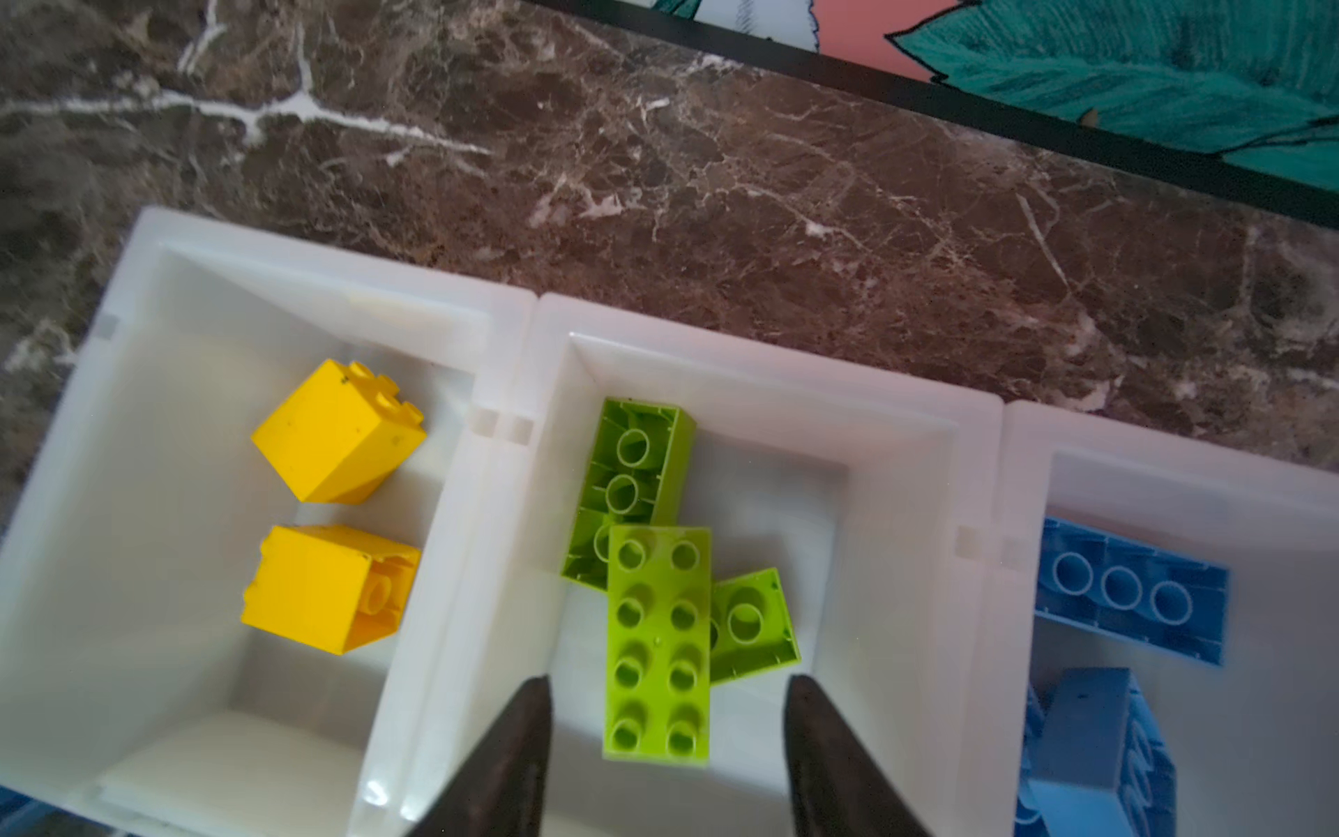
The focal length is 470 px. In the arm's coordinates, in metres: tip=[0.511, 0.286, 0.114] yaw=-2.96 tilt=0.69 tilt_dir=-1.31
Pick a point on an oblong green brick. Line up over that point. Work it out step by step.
Oblong green brick: at (657, 637)
Going straight down, the gripper lands at: (669, 649)
Offset right in the image ≈ -0.003 m
Offset up in the image ≈ 0.004 m
Image right, in the arm's axes = (cos(yaw), sin(yaw)) = (cos(-2.96), sin(-2.96)) = (-0.984, -0.181)
Image up, in the arm's axes = (-sin(yaw), cos(yaw)) = (0.181, -0.984)
Move = offset right · image right + offset up · image up = -0.003 · (-0.984, -0.181) + 0.004 · (0.181, -0.984) = (0.004, -0.003) m
Goal = tip + move = (0.511, 0.286) + (0.004, -0.003) = (0.515, 0.283) m
Distance to move = √(0.004² + (-0.003)²) = 0.005 m
Lined up to begin with (within 0.02 m)? 0.005 < 0.02, so yes
